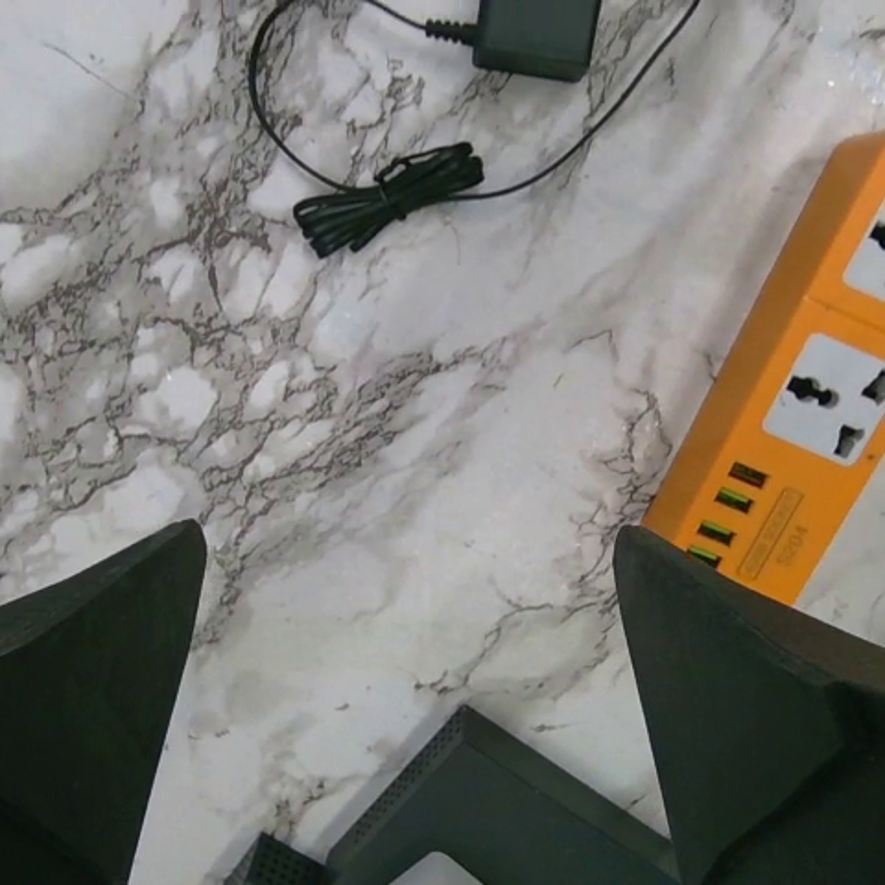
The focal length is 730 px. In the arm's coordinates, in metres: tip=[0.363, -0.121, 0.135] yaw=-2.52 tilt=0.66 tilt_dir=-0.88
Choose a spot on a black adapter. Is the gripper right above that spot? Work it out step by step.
Black adapter: pixel (535, 37)
Spot straight below the gripper: (440, 432)
Offset right in the picture: about 0.029 m
Offset up in the picture: about 0.123 m
Picture right, in the arm's axes = (cos(yaw), sin(yaw)) = (cos(-2.52), sin(-2.52)) = (-0.813, -0.582)
Picture up, in the arm's axes = (-sin(yaw), cos(yaw)) = (0.582, -0.813)
Move = offset right * picture right + offset up * picture up = 0.029 * (-0.813, -0.582) + 0.123 * (0.582, -0.813) = (0.048, -0.117) m
Goal = tip + move = (0.363, -0.121) + (0.048, -0.117) = (0.411, -0.238) m
Distance to move = sqrt(0.048^2 + (-0.117)^2) = 0.126 m
Lined up (within 0.02 m)? 0.126 >= 0.02, so no
